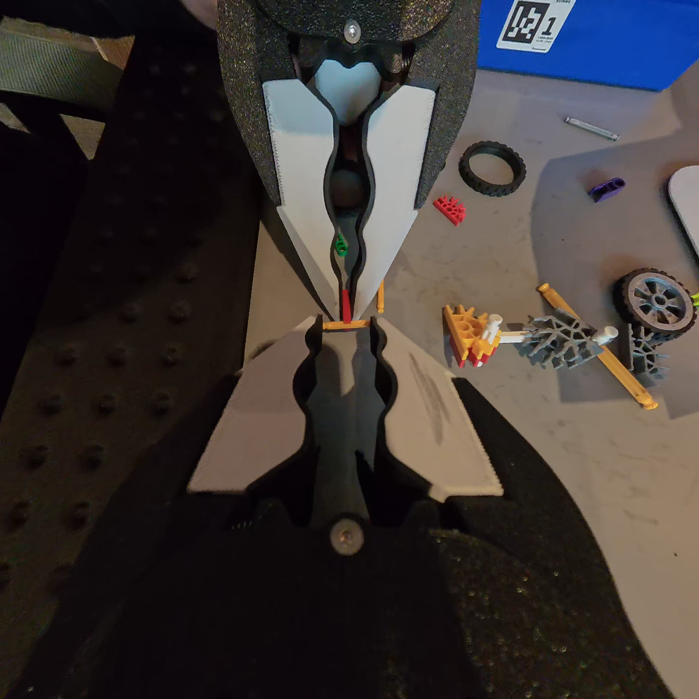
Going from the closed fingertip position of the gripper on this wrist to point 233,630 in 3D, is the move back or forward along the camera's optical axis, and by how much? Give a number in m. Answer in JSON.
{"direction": "back", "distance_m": 0.111}

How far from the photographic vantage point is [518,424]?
0.513 feet

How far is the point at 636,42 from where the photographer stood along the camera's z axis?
21.5 centimetres

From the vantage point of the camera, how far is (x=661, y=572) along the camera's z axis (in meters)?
0.138

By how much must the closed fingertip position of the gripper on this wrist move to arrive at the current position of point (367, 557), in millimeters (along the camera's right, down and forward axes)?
(3, 50, -103)

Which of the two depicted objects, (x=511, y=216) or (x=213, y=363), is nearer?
(x=213, y=363)

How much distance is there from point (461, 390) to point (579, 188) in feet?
0.711

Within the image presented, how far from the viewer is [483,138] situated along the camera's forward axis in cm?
21.9

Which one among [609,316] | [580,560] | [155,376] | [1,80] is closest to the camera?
[580,560]

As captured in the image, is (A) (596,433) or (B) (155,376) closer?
(B) (155,376)

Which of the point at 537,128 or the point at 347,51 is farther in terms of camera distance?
the point at 537,128

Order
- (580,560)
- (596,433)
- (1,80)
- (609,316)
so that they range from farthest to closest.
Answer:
(1,80) → (609,316) → (596,433) → (580,560)

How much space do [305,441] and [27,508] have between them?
13.1cm

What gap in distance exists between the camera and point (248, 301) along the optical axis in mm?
166

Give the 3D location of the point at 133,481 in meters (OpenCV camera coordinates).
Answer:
(-0.046, 0.029, 0.063)

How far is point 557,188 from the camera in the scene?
0.682 ft

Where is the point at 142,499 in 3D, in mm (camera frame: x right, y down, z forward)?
(-43, 31, 60)

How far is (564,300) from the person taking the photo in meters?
0.181

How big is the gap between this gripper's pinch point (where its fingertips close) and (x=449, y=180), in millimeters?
136

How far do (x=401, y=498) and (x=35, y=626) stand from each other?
0.143 metres

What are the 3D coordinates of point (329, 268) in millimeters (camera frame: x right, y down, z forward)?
(-9, -38, 140)

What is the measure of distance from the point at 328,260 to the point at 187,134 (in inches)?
5.12

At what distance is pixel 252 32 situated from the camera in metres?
0.099

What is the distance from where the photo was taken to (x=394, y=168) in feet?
0.398

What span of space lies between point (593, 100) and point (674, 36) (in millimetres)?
50

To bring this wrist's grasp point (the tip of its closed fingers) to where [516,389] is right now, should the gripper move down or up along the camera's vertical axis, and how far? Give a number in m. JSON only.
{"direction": "down", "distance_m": 0.037}
